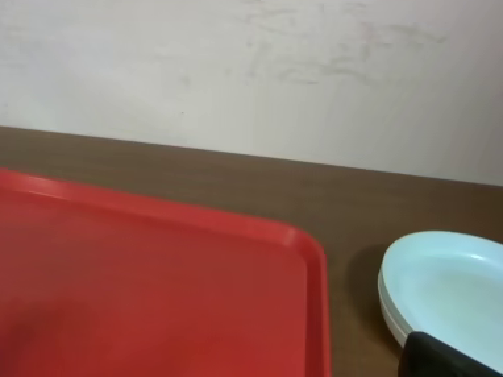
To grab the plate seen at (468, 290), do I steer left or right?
right
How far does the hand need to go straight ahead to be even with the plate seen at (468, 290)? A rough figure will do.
23 cm
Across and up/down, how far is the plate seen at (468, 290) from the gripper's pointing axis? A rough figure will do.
24 cm right, 16 cm down
